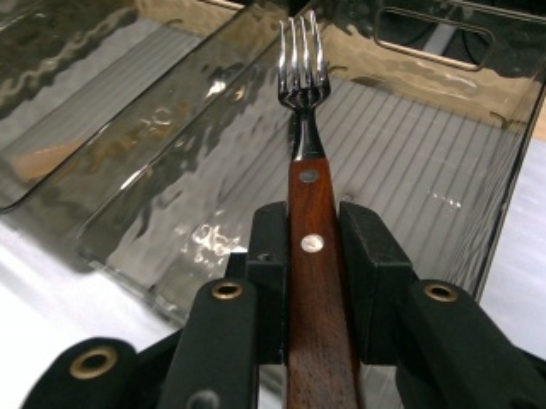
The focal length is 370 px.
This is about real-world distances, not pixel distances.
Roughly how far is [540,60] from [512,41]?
0.84 inches

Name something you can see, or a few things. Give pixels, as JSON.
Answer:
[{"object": "steel-tined fork", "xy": [307, 171]}]

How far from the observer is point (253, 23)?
10.61 inches

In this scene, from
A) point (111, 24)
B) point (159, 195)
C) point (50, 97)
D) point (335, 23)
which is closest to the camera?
point (159, 195)

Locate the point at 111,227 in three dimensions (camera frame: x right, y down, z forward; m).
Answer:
(-0.077, 0.011, 0.177)

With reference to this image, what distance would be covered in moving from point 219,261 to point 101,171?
87 mm

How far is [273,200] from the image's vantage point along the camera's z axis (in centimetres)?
25.5

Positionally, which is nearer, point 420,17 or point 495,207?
point 495,207

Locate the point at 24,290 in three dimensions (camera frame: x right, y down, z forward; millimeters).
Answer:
(-156, 54, 232)

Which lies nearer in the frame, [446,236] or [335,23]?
[446,236]

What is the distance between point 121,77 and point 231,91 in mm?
180

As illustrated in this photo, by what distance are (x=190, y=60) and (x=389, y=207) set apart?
15.9 centimetres

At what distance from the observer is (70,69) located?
1.085 ft

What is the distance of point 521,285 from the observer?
8.24 inches

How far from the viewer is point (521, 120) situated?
0.21 metres

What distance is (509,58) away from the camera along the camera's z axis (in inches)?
9.93

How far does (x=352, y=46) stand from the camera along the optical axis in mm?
309

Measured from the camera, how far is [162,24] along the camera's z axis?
0.39 meters
